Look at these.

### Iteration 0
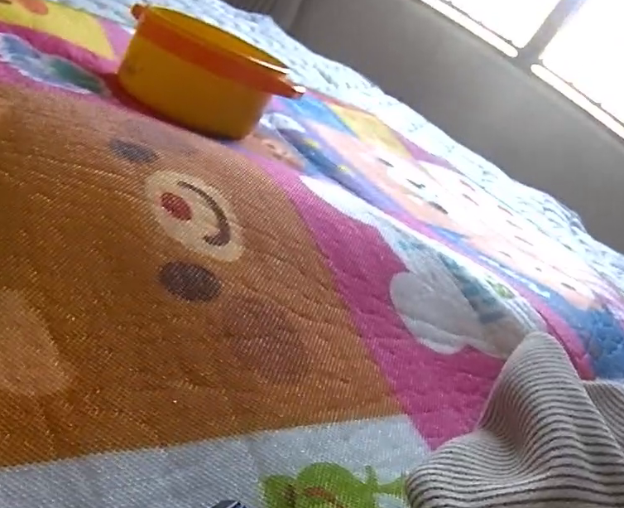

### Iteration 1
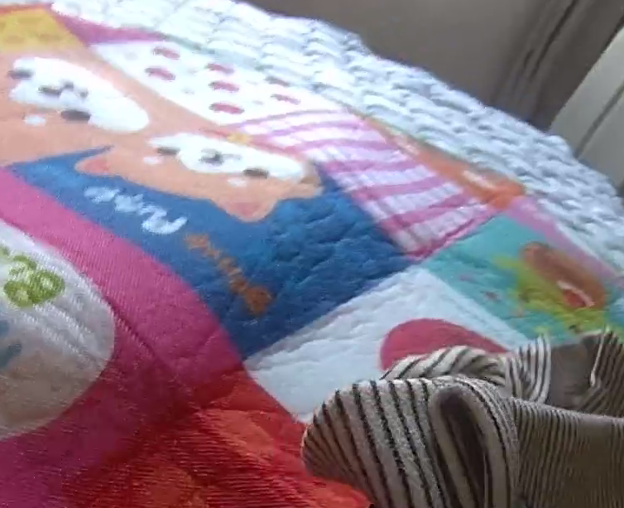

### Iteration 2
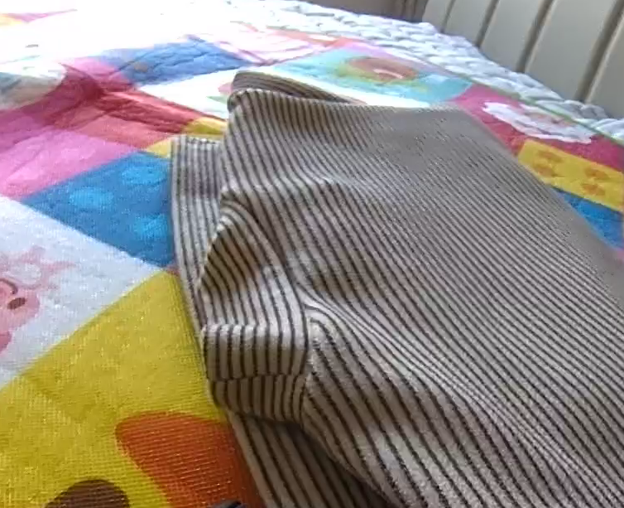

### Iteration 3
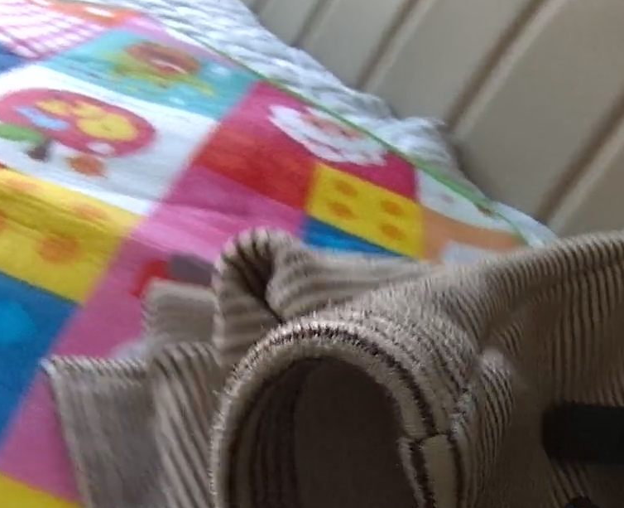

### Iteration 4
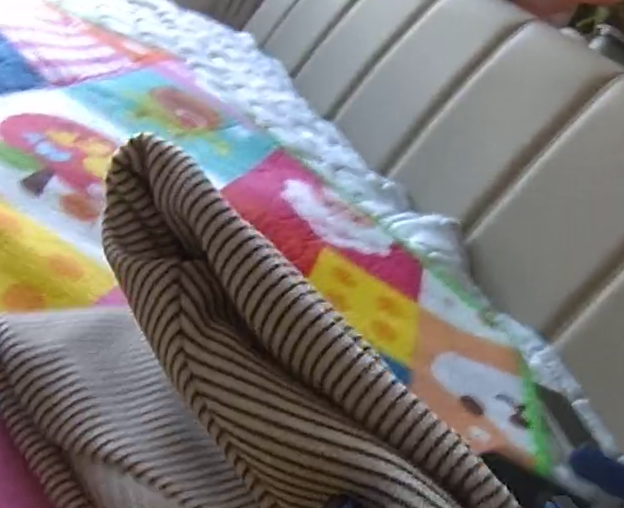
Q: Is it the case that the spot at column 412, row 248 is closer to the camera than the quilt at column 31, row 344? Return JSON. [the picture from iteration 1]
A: {"answer": false}
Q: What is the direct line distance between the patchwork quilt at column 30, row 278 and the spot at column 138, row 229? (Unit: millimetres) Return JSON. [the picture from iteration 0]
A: {"answer_mm": 50}
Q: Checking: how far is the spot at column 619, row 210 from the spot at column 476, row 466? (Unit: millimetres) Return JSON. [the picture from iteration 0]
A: {"answer_mm": 2127}
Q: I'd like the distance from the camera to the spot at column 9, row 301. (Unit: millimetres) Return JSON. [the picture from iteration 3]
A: {"answer_mm": 255}
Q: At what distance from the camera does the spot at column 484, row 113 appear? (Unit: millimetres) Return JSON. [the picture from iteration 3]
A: {"answer_mm": 746}
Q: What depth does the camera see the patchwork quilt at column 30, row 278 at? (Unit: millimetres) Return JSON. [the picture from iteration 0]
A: {"answer_mm": 165}
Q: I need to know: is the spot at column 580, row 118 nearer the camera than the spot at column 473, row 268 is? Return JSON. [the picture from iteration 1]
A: {"answer": false}
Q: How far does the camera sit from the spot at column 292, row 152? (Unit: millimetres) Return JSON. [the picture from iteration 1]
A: {"answer_mm": 450}
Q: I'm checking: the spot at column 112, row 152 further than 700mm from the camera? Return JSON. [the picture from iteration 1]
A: {"answer": false}
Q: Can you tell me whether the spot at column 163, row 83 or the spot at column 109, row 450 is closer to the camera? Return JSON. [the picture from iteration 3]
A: {"answer": "spot at column 109, row 450"}
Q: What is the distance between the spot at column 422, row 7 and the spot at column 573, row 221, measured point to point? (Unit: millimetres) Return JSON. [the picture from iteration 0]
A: {"answer_mm": 1169}
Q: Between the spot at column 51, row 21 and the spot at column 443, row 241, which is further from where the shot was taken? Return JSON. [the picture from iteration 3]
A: {"answer": "spot at column 51, row 21"}
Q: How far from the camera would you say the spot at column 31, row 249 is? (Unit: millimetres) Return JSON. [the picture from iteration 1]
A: {"answer_mm": 240}
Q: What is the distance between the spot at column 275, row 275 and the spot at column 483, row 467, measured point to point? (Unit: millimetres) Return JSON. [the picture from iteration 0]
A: {"answer_mm": 109}
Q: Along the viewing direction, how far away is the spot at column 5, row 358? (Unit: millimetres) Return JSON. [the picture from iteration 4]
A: {"answer_mm": 194}
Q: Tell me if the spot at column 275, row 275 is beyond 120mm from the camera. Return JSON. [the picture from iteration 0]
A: {"answer": true}
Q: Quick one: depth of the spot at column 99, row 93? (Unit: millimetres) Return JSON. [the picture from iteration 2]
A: {"answer_mm": 436}
